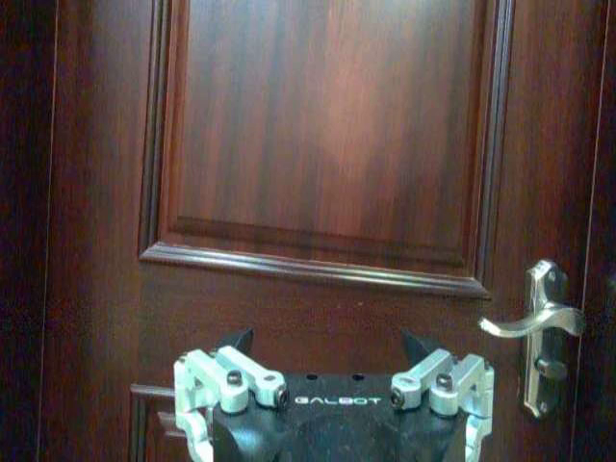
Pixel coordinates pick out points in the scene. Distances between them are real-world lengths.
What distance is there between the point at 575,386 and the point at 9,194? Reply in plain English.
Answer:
That's roughly 67.9cm.
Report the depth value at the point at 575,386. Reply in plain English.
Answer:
Somewhere near 38.5cm.
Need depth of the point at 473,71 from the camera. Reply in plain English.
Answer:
The point at 473,71 sits about 39.1cm away.
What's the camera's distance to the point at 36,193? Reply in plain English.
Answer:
It's about 37.2cm away.
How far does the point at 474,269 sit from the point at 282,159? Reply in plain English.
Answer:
The distance is about 26.4cm.
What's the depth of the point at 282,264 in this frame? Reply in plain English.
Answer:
39.6cm or so.
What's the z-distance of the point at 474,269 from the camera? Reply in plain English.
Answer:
About 39.5cm.
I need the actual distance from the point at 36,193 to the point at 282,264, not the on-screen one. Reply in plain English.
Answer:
30.0cm
